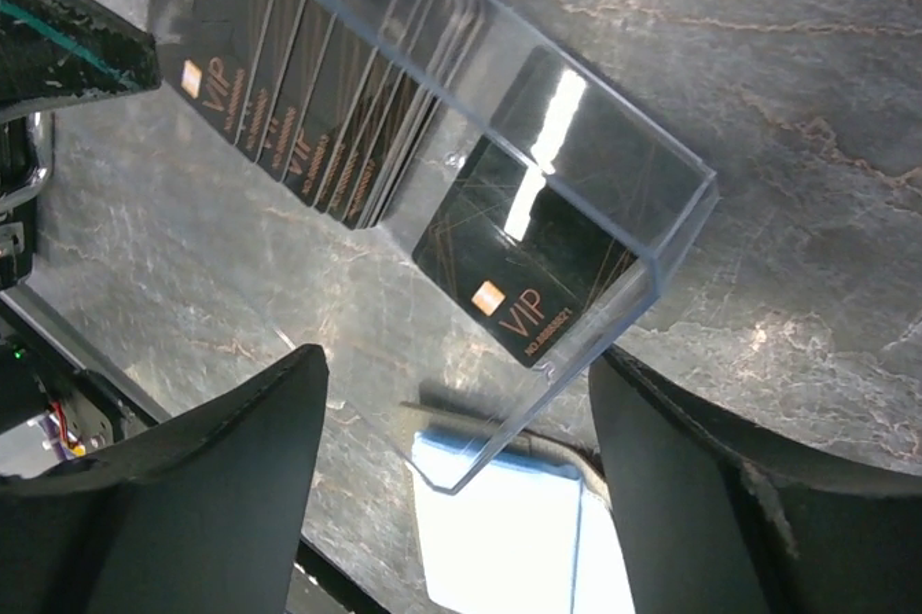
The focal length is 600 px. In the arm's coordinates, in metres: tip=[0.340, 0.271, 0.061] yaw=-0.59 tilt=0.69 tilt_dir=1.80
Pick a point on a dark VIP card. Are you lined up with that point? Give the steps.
Dark VIP card: at (520, 257)
Where the gripper would land if lowered straight down: (536, 287)
Error right in the picture ≈ -0.006 m
Error up in the picture ≈ 0.008 m
Picture right, in the arm's axes = (cos(yaw), sin(yaw)) = (cos(-0.59), sin(-0.59)) = (0.831, -0.556)
Picture up, in the arm's axes = (-sin(yaw), cos(yaw)) = (0.556, 0.831)
Move = error right × picture right + error up × picture up = -0.006 × (0.831, -0.556) + 0.008 × (0.556, 0.831) = (-0.001, 0.010) m
Goal = tip + move = (0.340, 0.271) + (-0.001, 0.010) = (0.339, 0.281) m
Distance to move = √((-0.001)² + 0.010²) = 0.010 m
Lined up (within 0.02 m)? 0.010 < 0.02, so yes
